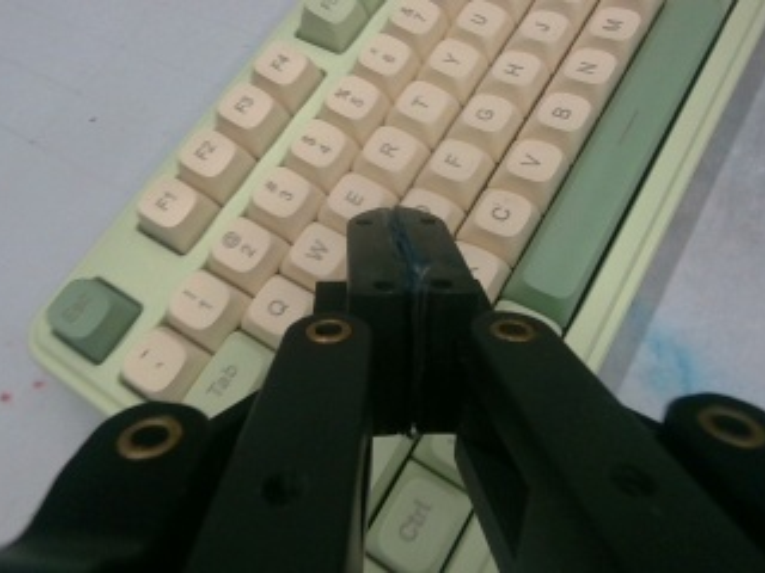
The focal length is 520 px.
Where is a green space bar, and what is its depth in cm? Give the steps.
Position in the image: (548, 282)
Edge pixels: (590, 136), (648, 166)
Apparent size = sqrt((648 - 590)**2 + (166 - 136)**2) = 65 px
Real size ~ 1.7 cm
Depth = focal length * real size / apparent size = 520 * 1.7 / 65 = 13.6 cm
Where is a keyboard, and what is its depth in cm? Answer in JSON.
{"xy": [512, 115], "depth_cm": 15.0}
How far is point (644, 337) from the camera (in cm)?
14.8
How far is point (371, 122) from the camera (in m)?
0.16
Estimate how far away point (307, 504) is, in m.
0.05
